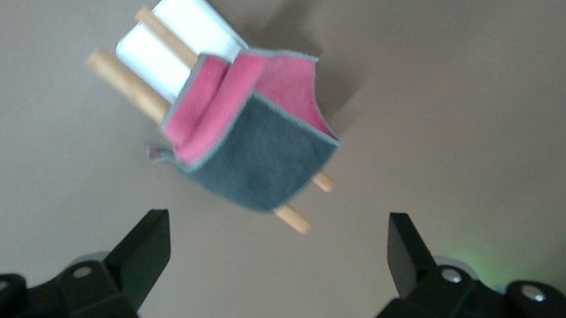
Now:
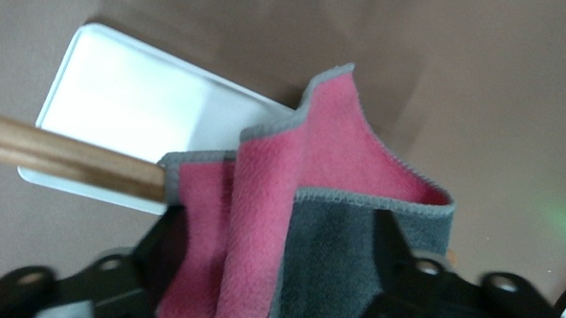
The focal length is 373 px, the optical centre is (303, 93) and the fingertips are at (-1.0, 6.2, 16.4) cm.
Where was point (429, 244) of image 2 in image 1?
[314, 152]
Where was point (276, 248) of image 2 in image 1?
[238, 104]
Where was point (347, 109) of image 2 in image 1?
[303, 79]
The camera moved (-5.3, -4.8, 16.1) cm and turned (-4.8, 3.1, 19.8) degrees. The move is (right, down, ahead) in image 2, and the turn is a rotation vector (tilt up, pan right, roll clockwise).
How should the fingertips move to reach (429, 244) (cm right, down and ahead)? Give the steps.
Match in image 1: (314, 152)
Lens distortion: small
With the camera's turn undone = (314, 152) rotated by (4.8, -3.1, -19.8) degrees = (308, 117)
Shift in y = 117 - 244 = -127 px
Pixels from centre = 117 - 93 = 24 px
Depth = (focal length * move down - pixels from centre * move ahead) / shift = (373 * (-4.8) - 24 * 16.1) / (-127) = (-1790.4 - 386.4) / (-127) = -2176.8 / (-127) = 17.1 cm
Right of the camera ~ 5.9 cm
Down from the camera ~ 7.1 cm
Offset = (right, down, depth) - fingertips = (5.9, 7.1, 17.1) - (-1.0, 6.2, 16.4) = (6.9, 0.9, 0.7) cm
Would closing now pinch that exact spot? no
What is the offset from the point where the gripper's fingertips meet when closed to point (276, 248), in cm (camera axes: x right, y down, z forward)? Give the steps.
Match in image 1: (238, 104)
Lens distortion: small
With the camera's turn undone = (238, 104) rotated by (4.8, -3.1, -19.8) degrees = (220, 98)
Shift in y = 98 - 248 = -150 px
Pixels from centre = 98 - 93 = 5 px
Depth = (focal length * move down - pixels from centre * move ahead) / shift = (373 * (-4.8) - 5 * 16.1) / (-150) = (-1790.4 - 80.5) / (-150) = -1870.9 / (-150) = 12.5 cm
Right of the camera = (x - centre x) * depth / focal length = (276 - 303) * 12.5 / 373 = -0.9 cm
Down from the camera = (y - centre y) * depth / focal length = (248 - 93) * 12.5 / 373 = 5.2 cm
Offset = (right, down, depth) - fingertips = (-0.9, 5.2, 12.5) - (-1.0, 6.2, 16.4) = (0.1, -1.0, -3.9) cm
Would closing now pinch that exact spot? maybe
